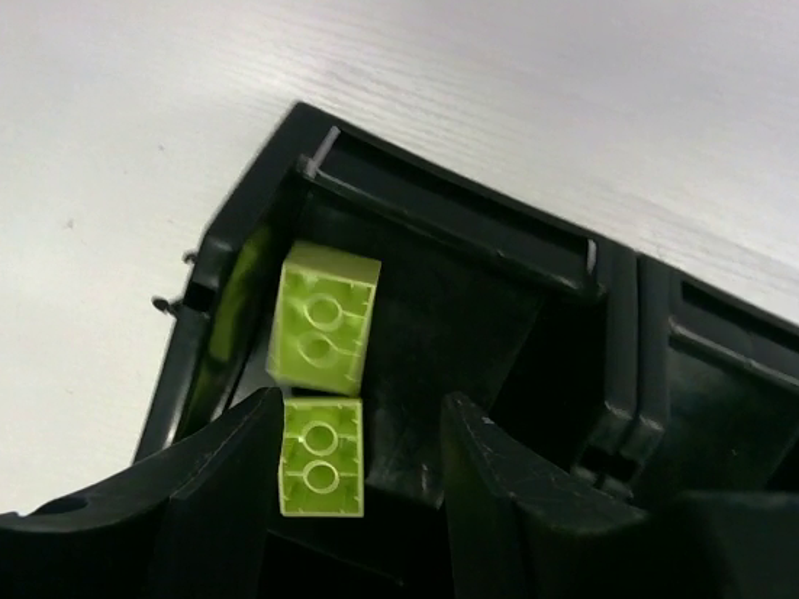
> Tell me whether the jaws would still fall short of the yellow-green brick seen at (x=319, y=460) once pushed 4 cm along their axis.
No.
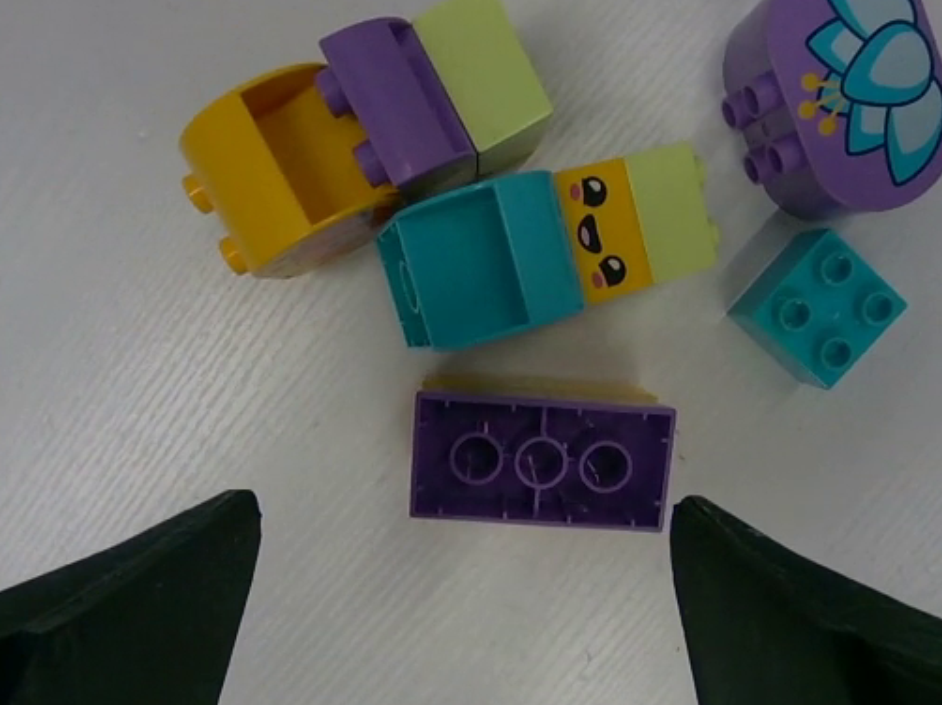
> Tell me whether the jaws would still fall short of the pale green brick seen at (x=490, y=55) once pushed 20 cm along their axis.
No.
